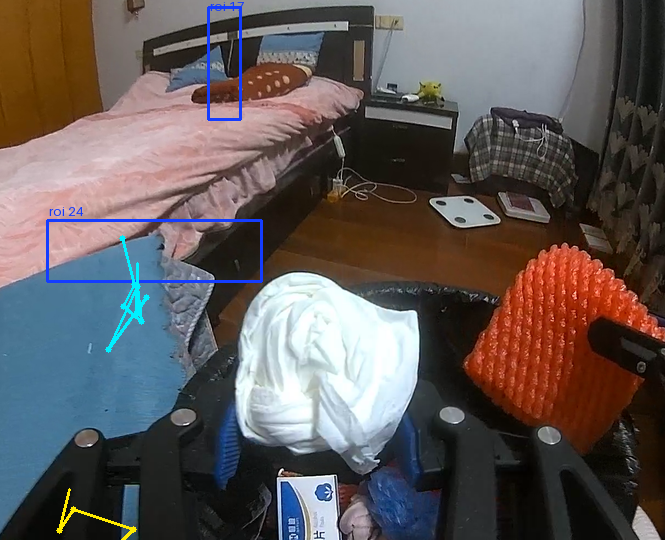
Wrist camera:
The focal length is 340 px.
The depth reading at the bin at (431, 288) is 30.8 cm.
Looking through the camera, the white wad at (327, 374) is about 8.2 cm away.
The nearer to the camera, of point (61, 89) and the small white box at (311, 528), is the small white box at (311, 528).
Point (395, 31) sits 155.3 cm from the camera.
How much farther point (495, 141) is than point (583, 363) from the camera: 137.0 cm.
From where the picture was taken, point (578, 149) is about 139.8 cm away.
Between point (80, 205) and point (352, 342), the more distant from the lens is point (80, 205).
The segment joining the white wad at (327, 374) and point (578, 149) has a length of 201.8 cm.
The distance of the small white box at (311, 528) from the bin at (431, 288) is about 24.4 cm.
